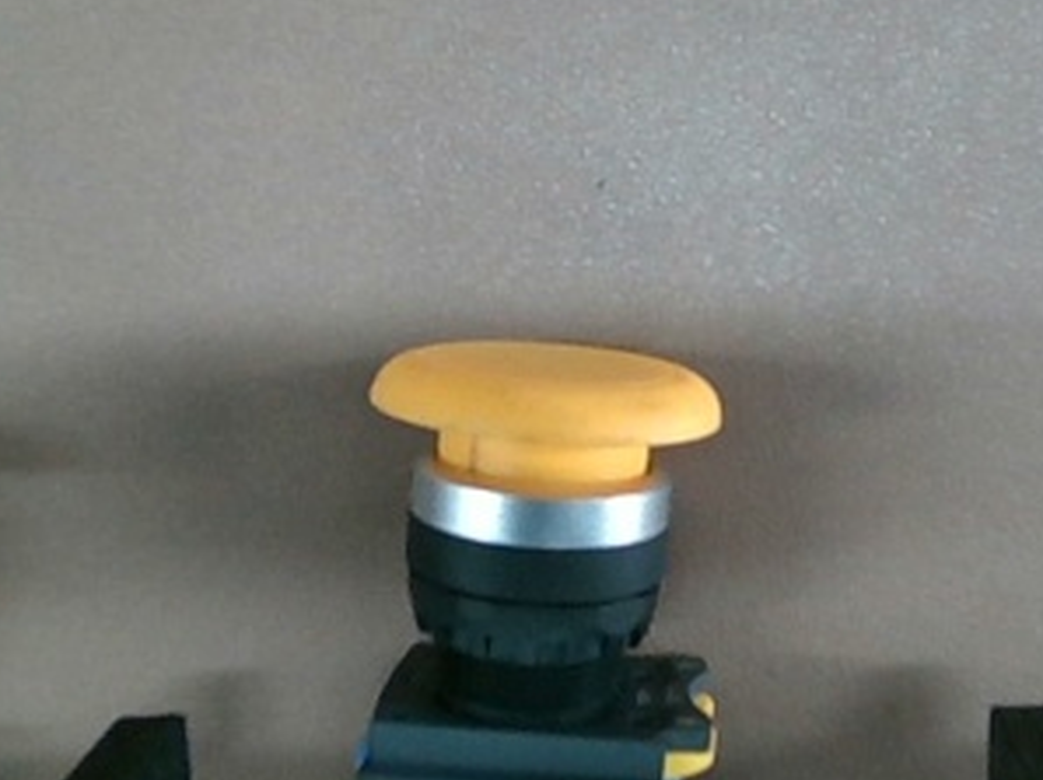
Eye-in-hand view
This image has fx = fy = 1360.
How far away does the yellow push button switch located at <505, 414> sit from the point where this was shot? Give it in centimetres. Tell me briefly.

Estimated at 15.1 cm.

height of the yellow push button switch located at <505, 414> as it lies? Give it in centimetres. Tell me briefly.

Its top is 2.1 cm up.

